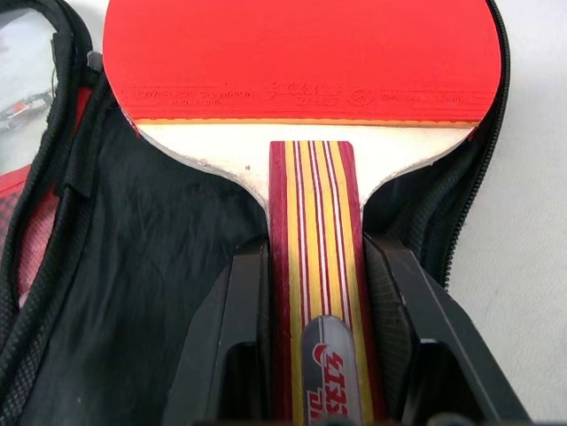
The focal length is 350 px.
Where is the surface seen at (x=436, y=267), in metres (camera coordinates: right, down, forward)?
(0.046, 0.016, 0.102)

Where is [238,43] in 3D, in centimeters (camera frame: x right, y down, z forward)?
(-1.4, -5.9, 12.1)

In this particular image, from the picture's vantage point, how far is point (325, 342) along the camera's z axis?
75mm

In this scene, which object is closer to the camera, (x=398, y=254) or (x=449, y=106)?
(x=398, y=254)

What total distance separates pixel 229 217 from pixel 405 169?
59 mm

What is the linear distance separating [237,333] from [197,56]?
0.097 metres

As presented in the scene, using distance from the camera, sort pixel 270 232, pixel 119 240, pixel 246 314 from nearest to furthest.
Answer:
1. pixel 246 314
2. pixel 270 232
3. pixel 119 240

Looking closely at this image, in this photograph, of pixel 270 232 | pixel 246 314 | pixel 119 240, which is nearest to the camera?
pixel 246 314

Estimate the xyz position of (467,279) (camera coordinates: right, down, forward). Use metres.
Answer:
(0.065, 0.023, 0.120)

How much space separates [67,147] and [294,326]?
0.388 feet

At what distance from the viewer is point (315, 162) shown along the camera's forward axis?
4.04 inches

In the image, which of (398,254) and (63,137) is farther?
(63,137)

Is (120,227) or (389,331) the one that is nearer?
(389,331)

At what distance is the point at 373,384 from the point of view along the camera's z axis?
0.244 ft

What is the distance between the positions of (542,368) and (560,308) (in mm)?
21

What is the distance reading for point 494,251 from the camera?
0.123m

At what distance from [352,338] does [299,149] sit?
0.056 meters

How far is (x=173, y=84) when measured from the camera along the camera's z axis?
0.378ft

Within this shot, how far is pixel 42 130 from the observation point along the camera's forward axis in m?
0.153

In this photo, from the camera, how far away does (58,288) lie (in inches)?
4.69

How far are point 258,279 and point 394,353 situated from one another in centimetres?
3.0

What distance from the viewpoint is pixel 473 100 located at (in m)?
0.117

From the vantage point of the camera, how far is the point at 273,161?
0.102 meters
